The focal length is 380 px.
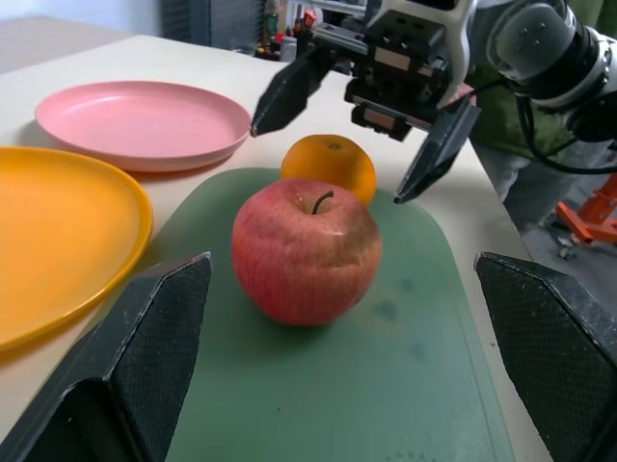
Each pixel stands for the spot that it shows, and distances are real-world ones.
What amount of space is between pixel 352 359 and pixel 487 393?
0.074 metres

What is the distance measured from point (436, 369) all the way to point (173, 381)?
171mm

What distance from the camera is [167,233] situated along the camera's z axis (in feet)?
0.871

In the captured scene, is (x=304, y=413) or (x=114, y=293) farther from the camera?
(x=114, y=293)

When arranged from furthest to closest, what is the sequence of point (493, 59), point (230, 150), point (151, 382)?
point (230, 150)
point (493, 59)
point (151, 382)

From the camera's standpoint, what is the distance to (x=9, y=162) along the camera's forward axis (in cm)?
28.8

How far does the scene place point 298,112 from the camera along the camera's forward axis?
22.6 centimetres

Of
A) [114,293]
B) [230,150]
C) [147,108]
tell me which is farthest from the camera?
[147,108]

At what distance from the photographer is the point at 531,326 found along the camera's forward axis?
7.8cm

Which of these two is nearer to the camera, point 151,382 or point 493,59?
point 151,382

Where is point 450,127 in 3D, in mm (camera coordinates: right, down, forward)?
(68, -52, 181)

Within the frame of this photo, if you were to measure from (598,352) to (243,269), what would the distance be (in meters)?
0.146

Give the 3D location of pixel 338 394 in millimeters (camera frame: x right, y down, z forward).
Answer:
(15, 79, 187)

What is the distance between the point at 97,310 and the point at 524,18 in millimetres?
322

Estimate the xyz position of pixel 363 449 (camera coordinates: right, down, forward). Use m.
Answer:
(0.025, 0.096, 0.168)

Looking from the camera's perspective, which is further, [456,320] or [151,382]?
[456,320]

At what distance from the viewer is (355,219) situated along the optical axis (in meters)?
0.190

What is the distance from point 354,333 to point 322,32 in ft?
0.566

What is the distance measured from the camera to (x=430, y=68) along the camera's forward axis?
19.9 cm

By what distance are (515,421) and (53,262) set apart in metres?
0.272

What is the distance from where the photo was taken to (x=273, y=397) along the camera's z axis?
17.9 cm

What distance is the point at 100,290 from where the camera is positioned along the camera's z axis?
0.666ft

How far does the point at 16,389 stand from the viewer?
16.7cm
